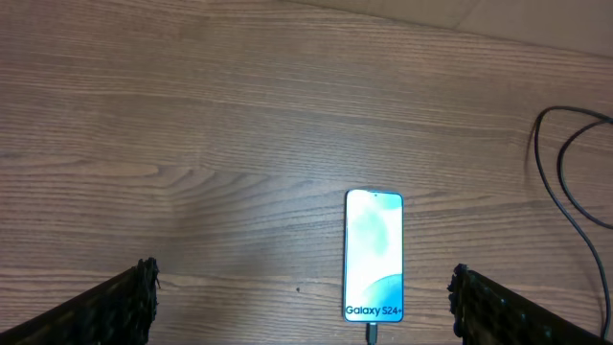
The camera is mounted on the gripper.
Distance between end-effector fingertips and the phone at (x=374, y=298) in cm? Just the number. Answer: 31.1
